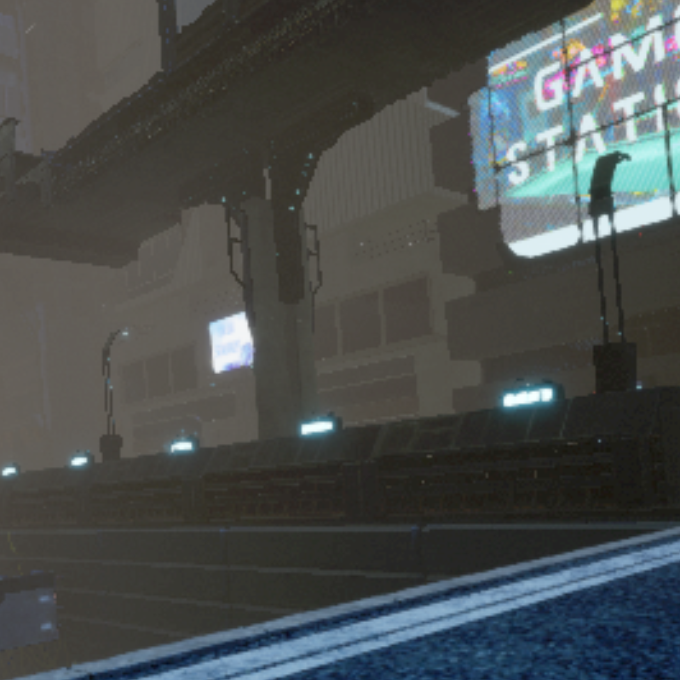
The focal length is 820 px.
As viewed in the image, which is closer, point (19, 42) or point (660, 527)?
point (660, 527)

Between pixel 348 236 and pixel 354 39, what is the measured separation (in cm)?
1798

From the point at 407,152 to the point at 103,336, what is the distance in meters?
29.8

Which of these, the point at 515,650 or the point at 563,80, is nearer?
the point at 515,650

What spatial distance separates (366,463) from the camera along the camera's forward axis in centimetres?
1753

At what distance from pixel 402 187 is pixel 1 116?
36269 mm

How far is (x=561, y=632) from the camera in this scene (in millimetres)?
4392

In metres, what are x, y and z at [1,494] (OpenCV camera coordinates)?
(-13.18, 5.99, 29.85)

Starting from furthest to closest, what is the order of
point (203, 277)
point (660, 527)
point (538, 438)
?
1. point (203, 277)
2. point (538, 438)
3. point (660, 527)

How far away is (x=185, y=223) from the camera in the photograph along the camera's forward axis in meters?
47.6

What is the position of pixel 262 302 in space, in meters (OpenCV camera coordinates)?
(-2.35, -0.96, 23.82)

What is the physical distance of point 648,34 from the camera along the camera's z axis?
2495cm

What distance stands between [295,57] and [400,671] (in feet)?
63.0

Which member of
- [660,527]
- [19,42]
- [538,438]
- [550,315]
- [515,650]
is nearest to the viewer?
[515,650]

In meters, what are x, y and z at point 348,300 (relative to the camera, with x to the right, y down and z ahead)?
(0.20, -1.60, 38.27)

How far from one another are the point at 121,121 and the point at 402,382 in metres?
16.4

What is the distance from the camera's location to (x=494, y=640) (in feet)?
14.0

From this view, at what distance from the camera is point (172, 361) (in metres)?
47.2

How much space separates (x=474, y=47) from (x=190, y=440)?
1295 cm

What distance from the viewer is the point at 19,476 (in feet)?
99.1

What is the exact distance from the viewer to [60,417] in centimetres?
5543

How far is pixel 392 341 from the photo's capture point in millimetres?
36388

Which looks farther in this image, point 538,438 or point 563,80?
point 563,80
